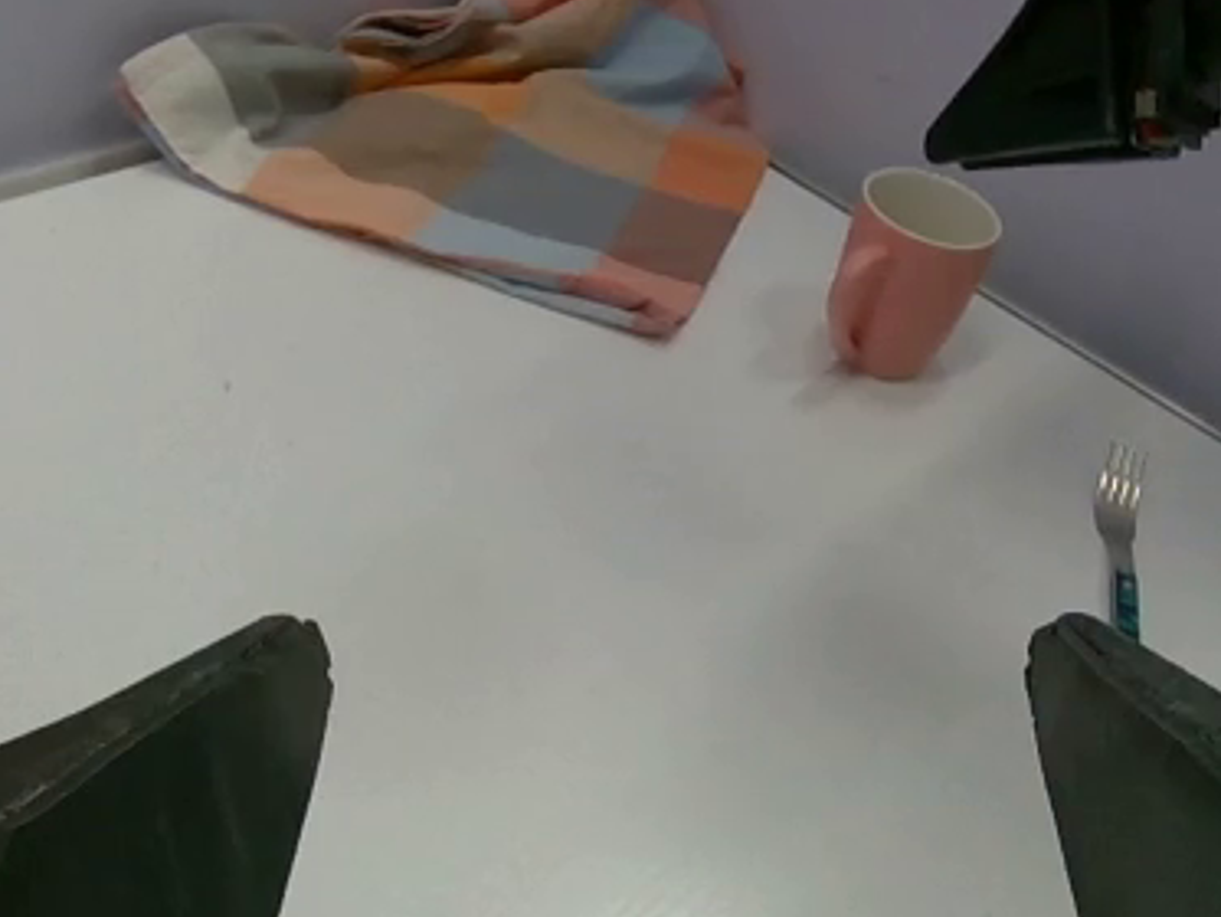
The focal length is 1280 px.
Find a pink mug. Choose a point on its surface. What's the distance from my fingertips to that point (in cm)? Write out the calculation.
Where the fingertips would meet: at (675, 623), depth ≈ 14.9 cm
Pink mug: at (908, 270), depth ≈ 69.4 cm
Ahead = object depth − fingertip depth = 69.4 − 14.9 = 54.5 cm
Right of the fingertips ≈ 10.5 cm
Down from the fingertips ≈ -13.2 cm
Straight-line distance = √(ahead² + right² + down²) = √(54.5² + 10.5² + (-13.2)²) = 57.1 cm
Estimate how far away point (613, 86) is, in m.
0.92
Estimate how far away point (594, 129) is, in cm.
87.4
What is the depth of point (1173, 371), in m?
0.86
